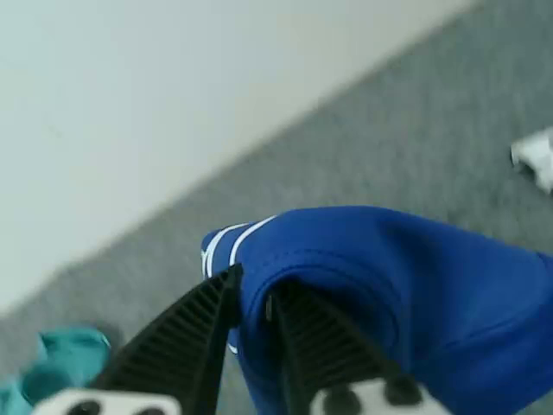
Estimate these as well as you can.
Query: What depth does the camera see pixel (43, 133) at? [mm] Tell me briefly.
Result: Pixel (43, 133) sits about 474 millimeters away.
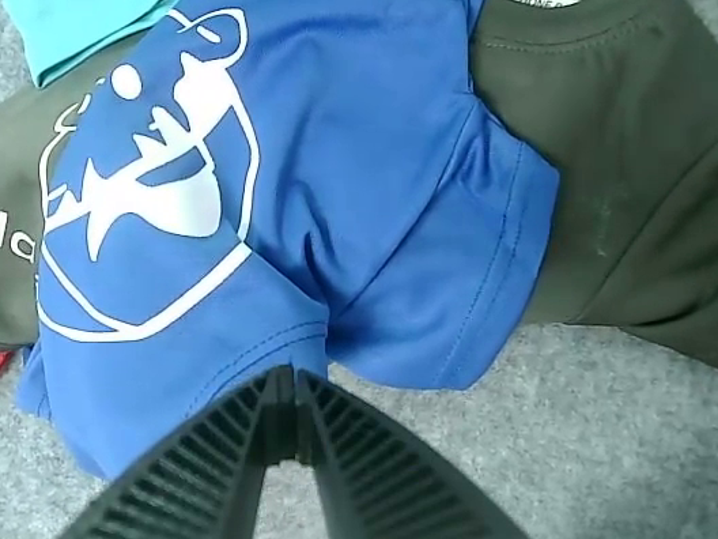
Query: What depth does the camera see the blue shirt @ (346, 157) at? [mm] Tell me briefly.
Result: The blue shirt @ (346, 157) sits about 234 millimeters away.
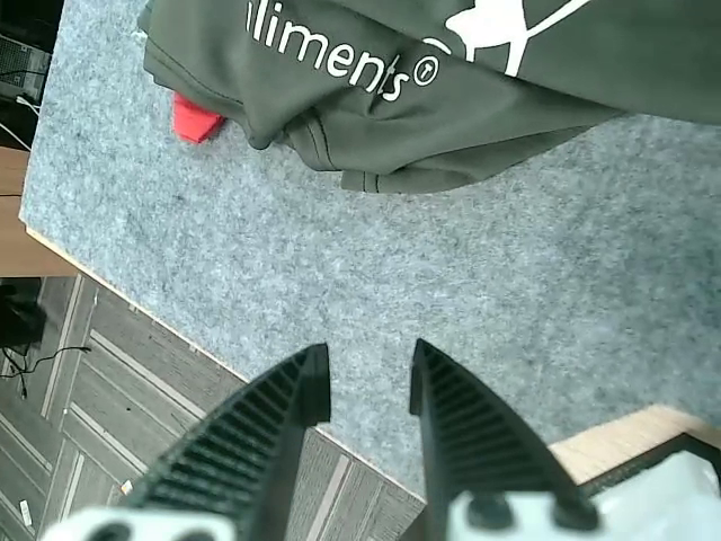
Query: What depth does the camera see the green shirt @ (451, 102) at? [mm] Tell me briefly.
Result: The green shirt @ (451, 102) sits about 206 millimeters away.
